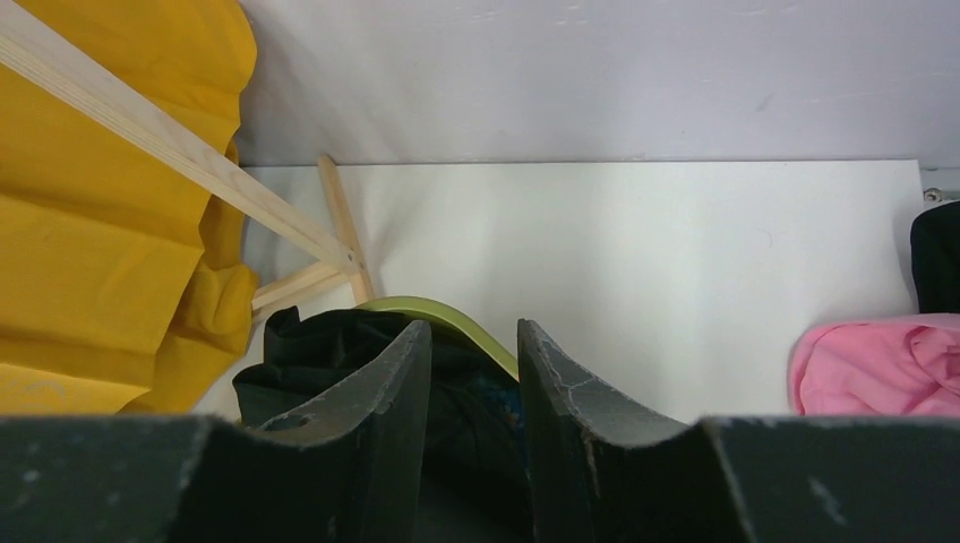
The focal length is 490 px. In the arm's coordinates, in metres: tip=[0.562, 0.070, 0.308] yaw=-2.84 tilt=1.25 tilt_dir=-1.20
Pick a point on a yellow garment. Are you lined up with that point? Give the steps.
Yellow garment: at (128, 285)
Spot straight below the gripper: (546, 408)
Error right in the image ≈ -0.259 m
Error up in the image ≈ 0.068 m
Image right, in the arm's axes = (cos(yaw), sin(yaw)) = (cos(-2.84), sin(-2.84)) = (-0.955, -0.297)
Image up, in the arm's axes = (-sin(yaw), cos(yaw)) = (0.297, -0.955)
Move = error right · image right + error up · image up = -0.259 · (-0.955, -0.297) + 0.068 · (0.297, -0.955) = (0.268, 0.012) m
New position = tip + move = (0.562, 0.070) + (0.268, 0.012) = (0.830, 0.082) m
Distance to move = √(0.268² + 0.012²) = 0.268 m
Lined up (within 0.02 m)? 0.268 ≥ 0.02, so no
